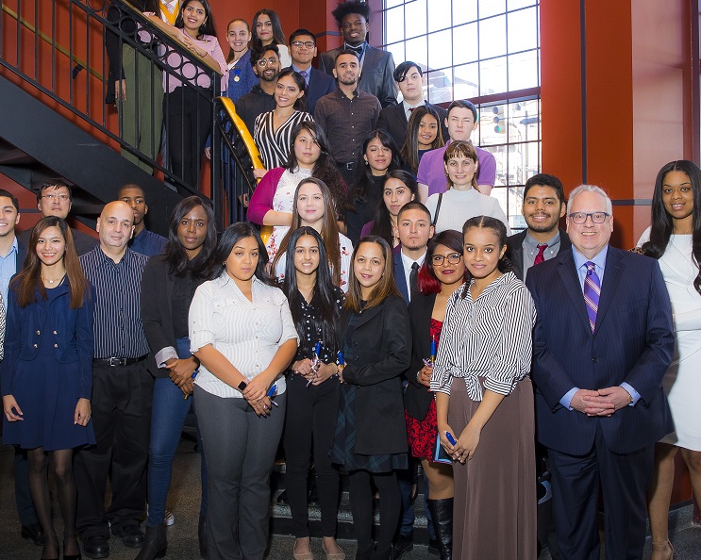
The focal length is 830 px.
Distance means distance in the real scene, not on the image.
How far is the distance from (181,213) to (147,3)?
2.83 m

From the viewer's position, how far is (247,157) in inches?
211

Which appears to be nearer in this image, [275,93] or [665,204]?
[665,204]

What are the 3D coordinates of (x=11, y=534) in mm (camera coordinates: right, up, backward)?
(-1738, -1302, -4248)

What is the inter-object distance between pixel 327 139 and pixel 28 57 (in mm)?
2879

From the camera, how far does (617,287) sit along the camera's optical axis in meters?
3.22

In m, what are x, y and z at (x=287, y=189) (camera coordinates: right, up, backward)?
(-0.34, 0.48, -4.37)

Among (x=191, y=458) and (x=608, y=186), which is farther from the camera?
(x=191, y=458)

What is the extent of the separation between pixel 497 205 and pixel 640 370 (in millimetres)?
1427

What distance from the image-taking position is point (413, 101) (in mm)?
5502

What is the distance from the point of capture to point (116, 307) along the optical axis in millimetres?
3908

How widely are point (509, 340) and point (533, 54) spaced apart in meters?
3.76

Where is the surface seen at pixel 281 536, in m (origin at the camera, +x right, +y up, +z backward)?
(-0.35, -1.29, -4.23)

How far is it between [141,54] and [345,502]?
10.8 feet

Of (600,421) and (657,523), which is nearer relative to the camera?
(600,421)

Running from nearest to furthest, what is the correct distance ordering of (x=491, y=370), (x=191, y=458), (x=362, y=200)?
1. (x=491, y=370)
2. (x=362, y=200)
3. (x=191, y=458)

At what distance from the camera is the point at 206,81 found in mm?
5680

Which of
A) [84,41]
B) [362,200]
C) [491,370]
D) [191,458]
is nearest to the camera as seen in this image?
[491,370]

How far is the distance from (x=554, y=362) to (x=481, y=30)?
4051 mm

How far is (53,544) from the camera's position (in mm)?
3820

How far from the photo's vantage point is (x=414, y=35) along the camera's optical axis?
7.25 meters

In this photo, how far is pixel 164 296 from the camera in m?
3.87

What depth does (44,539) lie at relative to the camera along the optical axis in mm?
3808
